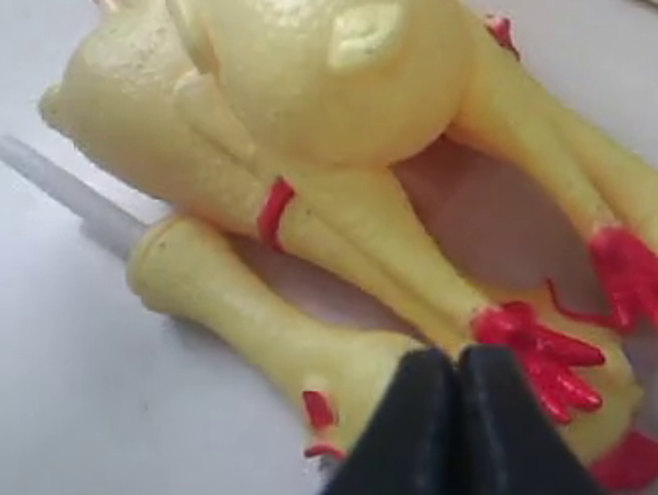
Query: Is the heaped yellow rubber chickens seen at [322, 60] left or right of the gripper, and by how much, in millimetres? Roughly is fine. Leave out the unit. Count right as positive.
Result: -37
